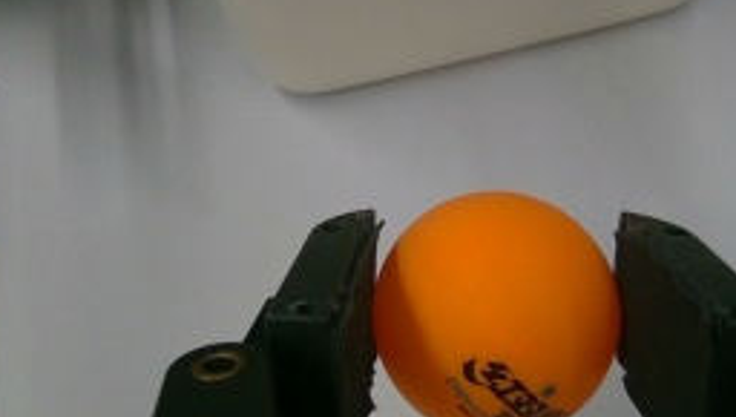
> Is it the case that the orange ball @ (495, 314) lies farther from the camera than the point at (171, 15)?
No.
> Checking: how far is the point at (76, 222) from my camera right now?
12.2 inches, roughly.
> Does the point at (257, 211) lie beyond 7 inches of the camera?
Yes.
